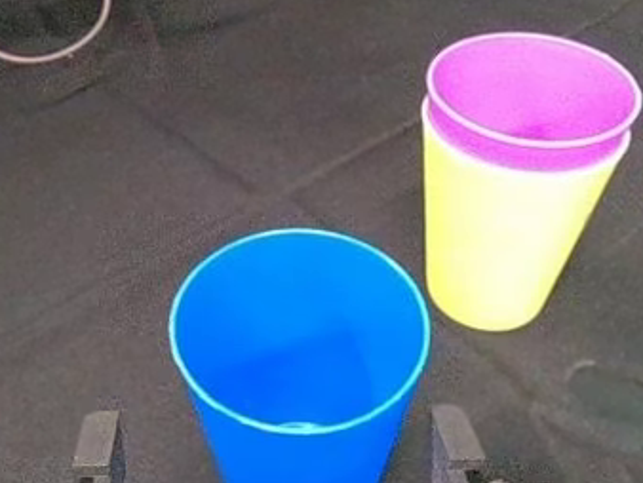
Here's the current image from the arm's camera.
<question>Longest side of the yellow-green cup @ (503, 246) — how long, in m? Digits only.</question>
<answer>0.104</answer>
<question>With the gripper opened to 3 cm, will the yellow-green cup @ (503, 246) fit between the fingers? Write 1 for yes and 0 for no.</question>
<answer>0</answer>
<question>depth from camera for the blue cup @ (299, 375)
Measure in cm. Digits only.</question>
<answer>24.0</answer>
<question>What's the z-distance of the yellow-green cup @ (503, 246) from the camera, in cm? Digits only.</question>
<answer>24.5</answer>
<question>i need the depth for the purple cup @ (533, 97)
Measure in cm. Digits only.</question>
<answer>26.5</answer>
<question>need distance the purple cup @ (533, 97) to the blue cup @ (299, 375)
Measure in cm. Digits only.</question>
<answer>12.8</answer>
